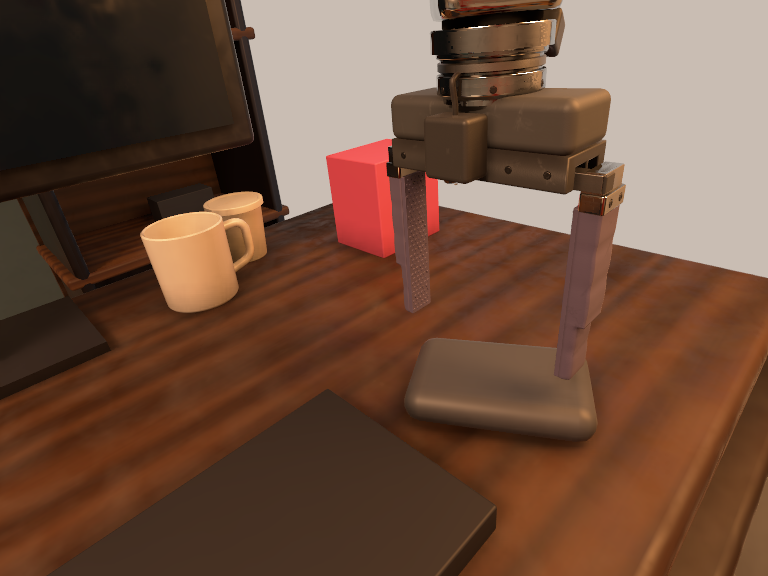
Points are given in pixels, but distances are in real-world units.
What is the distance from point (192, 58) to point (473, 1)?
386 millimetres

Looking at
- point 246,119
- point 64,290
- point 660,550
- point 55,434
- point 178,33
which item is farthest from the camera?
point 64,290

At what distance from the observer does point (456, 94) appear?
0.25m

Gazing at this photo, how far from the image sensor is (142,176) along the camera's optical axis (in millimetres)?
1382

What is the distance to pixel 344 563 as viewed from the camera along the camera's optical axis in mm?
244

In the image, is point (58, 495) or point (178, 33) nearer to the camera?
point (58, 495)

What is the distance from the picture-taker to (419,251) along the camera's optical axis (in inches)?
14.90

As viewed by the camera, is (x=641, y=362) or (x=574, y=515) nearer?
(x=574, y=515)

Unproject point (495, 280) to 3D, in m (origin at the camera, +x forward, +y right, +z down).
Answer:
(0.547, 0.133, -0.009)

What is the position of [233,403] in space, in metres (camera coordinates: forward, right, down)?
(0.396, -0.130, 0.100)

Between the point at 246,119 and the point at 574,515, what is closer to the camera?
the point at 574,515

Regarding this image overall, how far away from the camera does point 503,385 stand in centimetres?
34.2

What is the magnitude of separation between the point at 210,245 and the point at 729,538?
0.53 meters

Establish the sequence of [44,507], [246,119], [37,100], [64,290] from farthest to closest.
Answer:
[64,290], [246,119], [37,100], [44,507]

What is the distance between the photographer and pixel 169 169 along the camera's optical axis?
1431mm

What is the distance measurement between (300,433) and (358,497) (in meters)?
0.07

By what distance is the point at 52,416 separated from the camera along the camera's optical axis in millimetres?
401

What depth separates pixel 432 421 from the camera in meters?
0.35

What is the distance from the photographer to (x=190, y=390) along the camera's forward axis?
0.42m

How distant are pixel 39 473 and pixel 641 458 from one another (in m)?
0.44

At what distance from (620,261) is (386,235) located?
0.966ft

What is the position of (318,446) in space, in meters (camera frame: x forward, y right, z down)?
(0.317, -0.045, 0.110)
